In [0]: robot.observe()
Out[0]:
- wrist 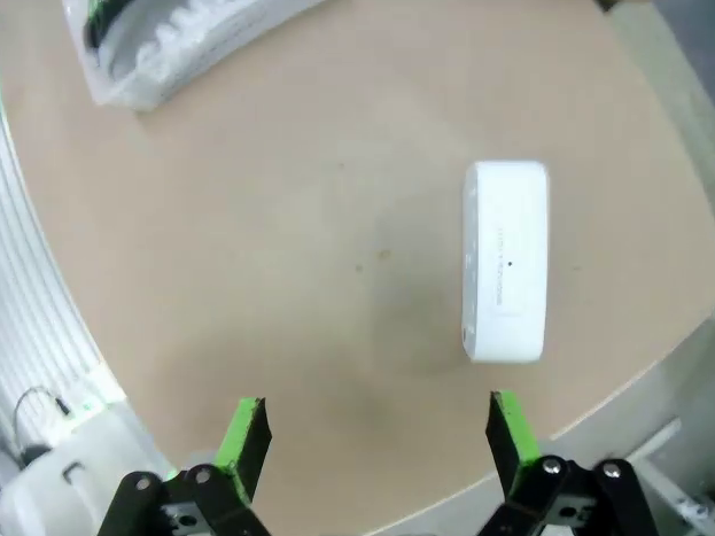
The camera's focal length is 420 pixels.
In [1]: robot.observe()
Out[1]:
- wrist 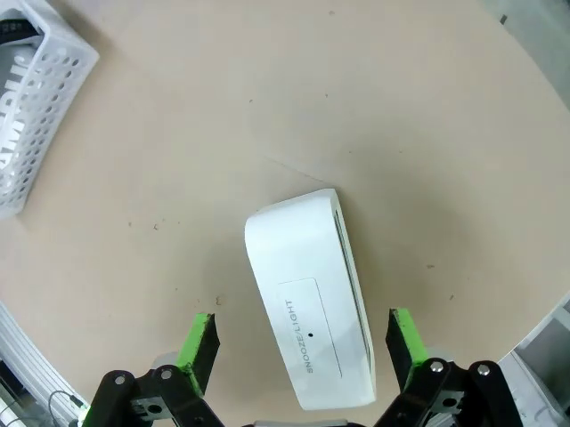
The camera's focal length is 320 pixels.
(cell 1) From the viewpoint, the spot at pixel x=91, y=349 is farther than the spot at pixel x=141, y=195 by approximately 0.051 metres.
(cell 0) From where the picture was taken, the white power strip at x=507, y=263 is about 0.252 metres away.
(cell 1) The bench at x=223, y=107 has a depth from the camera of 0.218 metres.
